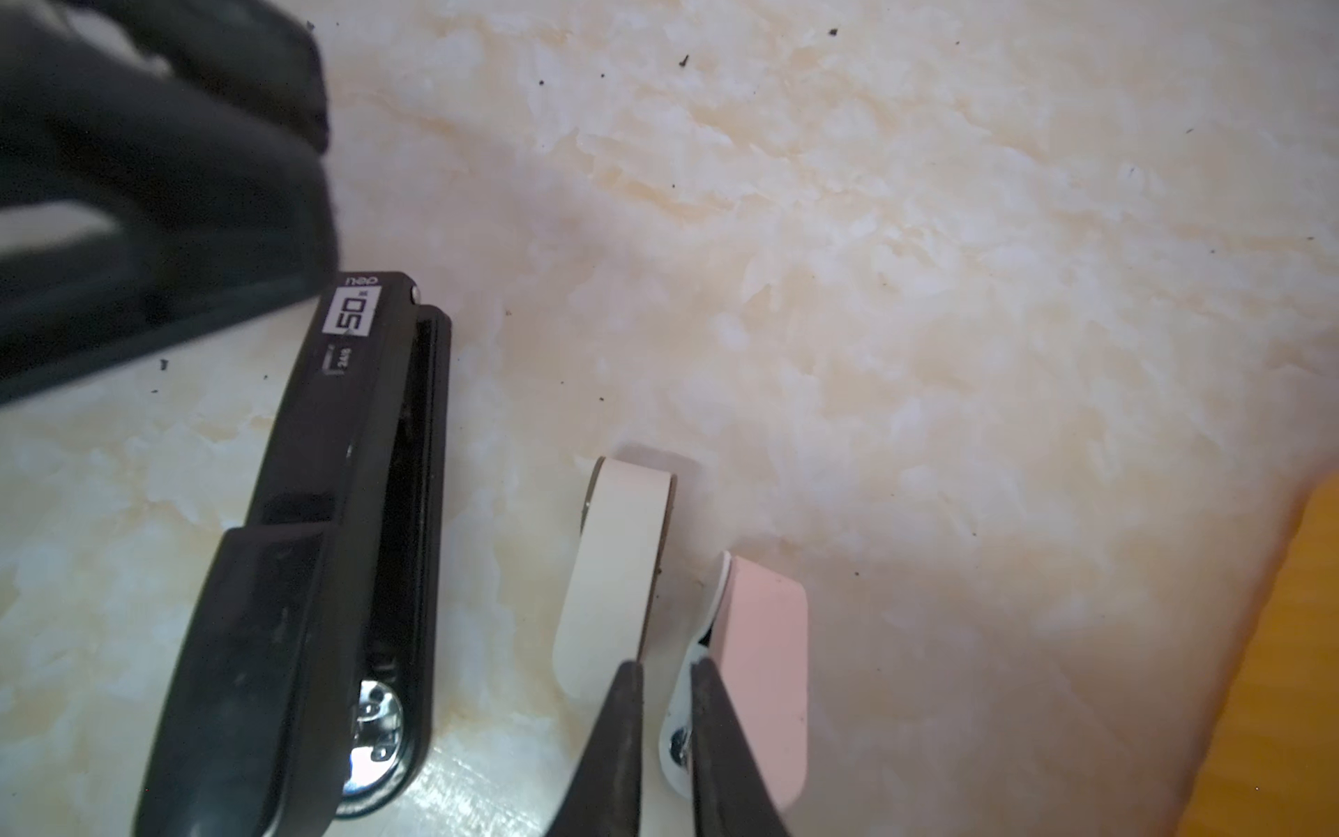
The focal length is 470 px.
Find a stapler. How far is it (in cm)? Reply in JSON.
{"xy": [295, 727], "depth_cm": 9.3}
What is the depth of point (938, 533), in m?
0.17
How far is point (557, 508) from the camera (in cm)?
16.6
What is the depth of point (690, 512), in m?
0.17
